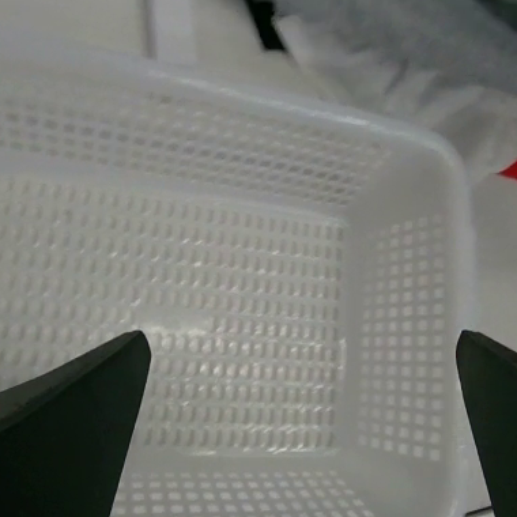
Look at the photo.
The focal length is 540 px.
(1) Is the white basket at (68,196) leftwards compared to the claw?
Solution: yes
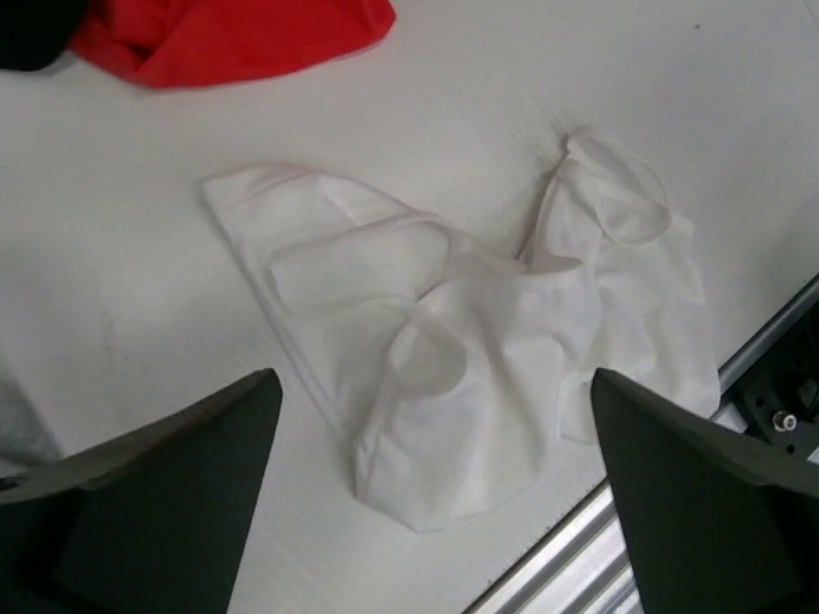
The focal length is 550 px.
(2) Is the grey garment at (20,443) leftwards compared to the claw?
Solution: yes
